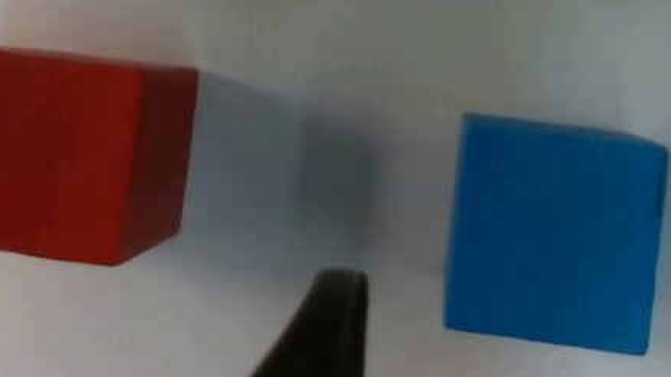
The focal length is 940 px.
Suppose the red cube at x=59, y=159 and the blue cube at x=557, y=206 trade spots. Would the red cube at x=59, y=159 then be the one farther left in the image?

no

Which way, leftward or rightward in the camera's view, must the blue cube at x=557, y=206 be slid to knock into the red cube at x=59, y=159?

leftward

